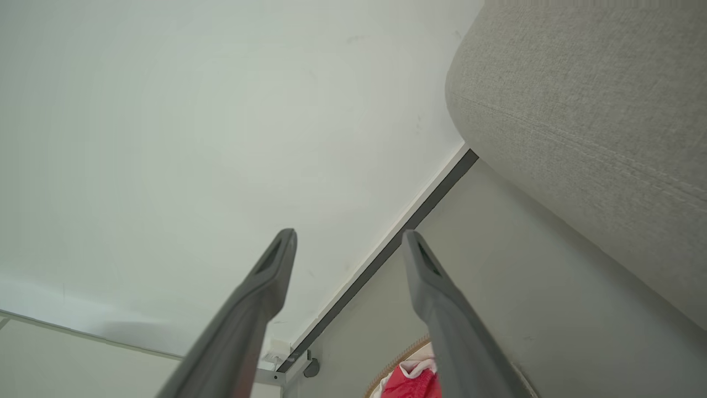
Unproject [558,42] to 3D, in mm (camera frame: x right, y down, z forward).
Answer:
(170, -146, 209)

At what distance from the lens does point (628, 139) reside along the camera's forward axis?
0.521ft

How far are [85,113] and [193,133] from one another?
0.738 feet

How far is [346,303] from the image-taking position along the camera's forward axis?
0.994 m

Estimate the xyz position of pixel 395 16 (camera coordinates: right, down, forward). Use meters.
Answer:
(0.089, -0.413, 0.532)

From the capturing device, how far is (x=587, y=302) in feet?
1.337

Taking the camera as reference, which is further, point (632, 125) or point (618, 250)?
point (618, 250)

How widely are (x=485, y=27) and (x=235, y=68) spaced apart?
0.477 m

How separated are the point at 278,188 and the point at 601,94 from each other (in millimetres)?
654

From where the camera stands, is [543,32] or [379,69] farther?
[379,69]

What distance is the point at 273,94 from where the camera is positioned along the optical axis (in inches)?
23.18

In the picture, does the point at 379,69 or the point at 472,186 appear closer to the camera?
the point at 379,69

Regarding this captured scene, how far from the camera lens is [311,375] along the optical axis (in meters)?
0.981

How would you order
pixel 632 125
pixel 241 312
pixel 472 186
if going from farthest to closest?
pixel 472 186 > pixel 632 125 > pixel 241 312

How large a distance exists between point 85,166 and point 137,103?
22.2 cm

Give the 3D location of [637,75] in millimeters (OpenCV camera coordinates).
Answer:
(178, -90, 153)

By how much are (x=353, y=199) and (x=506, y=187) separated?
0.385 m

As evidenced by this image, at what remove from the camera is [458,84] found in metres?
0.354

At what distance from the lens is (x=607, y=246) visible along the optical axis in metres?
0.219

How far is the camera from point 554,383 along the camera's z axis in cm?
40.2

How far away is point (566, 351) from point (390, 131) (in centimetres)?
55.5

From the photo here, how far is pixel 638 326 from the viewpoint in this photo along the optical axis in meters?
0.343

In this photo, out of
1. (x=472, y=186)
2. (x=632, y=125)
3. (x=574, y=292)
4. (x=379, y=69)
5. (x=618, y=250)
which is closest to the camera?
(x=632, y=125)
